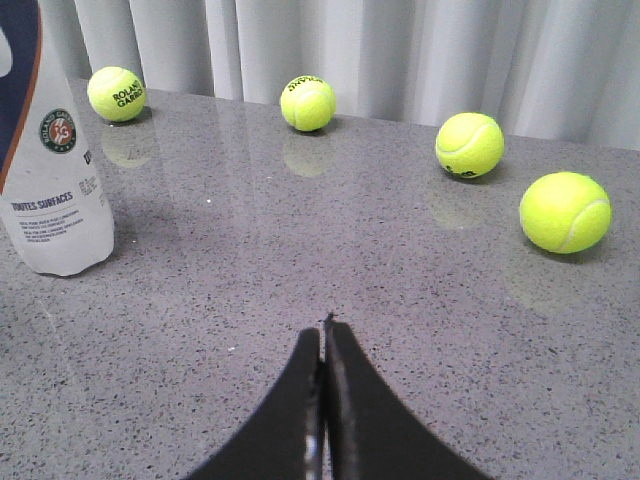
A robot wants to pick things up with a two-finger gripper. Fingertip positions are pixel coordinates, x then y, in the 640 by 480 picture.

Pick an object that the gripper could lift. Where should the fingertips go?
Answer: [[512, 213], [619, 219]]

